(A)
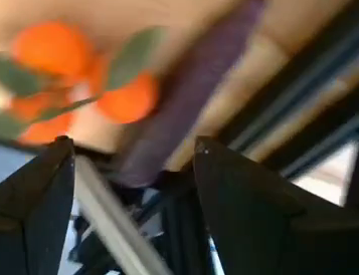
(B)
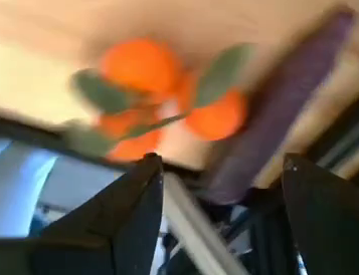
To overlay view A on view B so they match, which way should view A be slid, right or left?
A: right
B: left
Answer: A
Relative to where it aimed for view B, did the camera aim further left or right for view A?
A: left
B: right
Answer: B
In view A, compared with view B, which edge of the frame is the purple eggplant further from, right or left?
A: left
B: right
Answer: B
